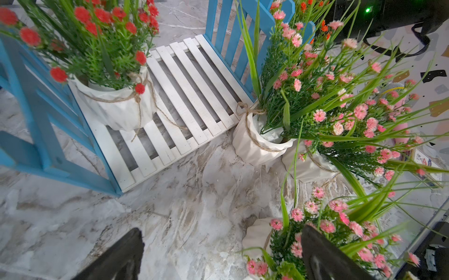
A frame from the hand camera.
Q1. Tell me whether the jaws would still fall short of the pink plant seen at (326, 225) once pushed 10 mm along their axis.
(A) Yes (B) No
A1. A

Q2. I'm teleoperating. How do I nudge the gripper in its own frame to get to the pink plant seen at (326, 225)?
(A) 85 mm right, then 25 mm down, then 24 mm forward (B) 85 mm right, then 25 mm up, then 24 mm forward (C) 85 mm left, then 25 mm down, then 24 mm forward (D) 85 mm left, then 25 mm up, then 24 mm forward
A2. A

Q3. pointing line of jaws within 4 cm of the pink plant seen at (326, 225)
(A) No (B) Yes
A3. A

